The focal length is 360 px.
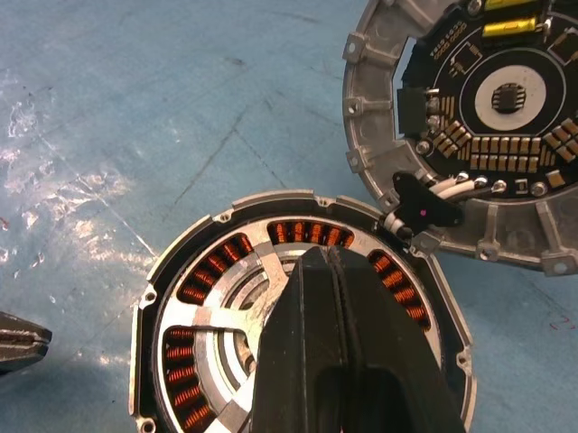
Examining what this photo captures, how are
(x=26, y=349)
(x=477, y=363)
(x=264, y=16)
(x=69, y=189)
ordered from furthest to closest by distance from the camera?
1. (x=264, y=16)
2. (x=69, y=189)
3. (x=477, y=363)
4. (x=26, y=349)

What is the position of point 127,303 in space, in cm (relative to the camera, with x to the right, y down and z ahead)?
(-6.2, 3.3, 13.8)

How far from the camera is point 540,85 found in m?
0.092

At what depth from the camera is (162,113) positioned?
7.63 inches

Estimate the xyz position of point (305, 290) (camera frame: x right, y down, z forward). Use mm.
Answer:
(4, 15, 75)

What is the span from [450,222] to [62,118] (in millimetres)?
197

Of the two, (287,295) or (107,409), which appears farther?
(107,409)

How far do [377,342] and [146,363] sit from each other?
2.82 inches

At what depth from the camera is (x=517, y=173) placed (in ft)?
0.327

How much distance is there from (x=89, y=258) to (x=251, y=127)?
4.01 inches

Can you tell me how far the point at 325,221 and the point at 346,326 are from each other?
0.177 feet

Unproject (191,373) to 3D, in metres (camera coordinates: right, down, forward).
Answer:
(-0.028, 0.046, 0.104)

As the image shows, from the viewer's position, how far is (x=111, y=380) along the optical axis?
0.123 m

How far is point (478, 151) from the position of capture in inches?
4.09

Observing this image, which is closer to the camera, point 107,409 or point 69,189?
point 107,409

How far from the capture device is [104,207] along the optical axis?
161mm

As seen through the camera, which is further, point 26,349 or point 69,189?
point 69,189

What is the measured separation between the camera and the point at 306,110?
20.1 cm

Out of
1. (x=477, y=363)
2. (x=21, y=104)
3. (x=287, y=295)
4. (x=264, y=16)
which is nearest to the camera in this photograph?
(x=287, y=295)

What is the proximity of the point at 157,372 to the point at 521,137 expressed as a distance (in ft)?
0.395

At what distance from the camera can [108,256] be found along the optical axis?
149 mm

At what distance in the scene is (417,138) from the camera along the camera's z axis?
11.2 centimetres

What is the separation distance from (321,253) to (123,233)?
3.86 inches
